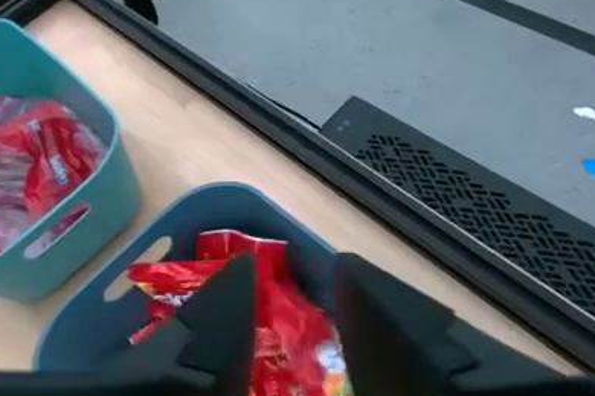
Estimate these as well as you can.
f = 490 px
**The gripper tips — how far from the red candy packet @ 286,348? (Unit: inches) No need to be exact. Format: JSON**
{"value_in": 5}

